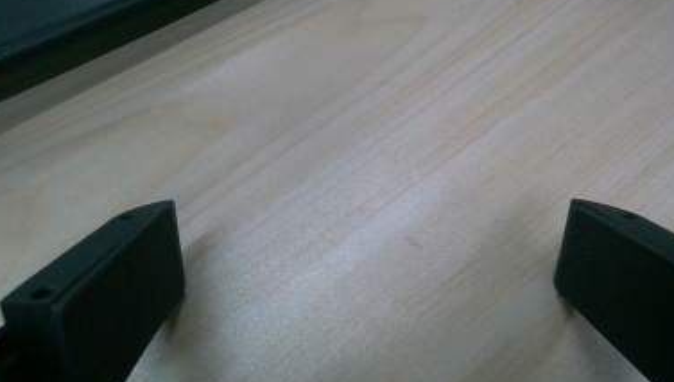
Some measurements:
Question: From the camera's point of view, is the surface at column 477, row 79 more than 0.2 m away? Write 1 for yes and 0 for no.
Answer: 0

